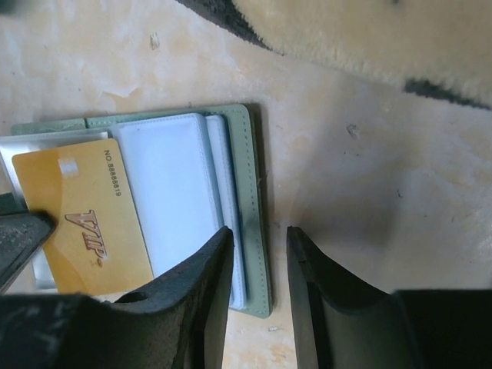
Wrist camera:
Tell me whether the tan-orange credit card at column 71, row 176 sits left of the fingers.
yep
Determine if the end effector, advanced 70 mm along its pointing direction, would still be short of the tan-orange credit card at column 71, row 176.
nope
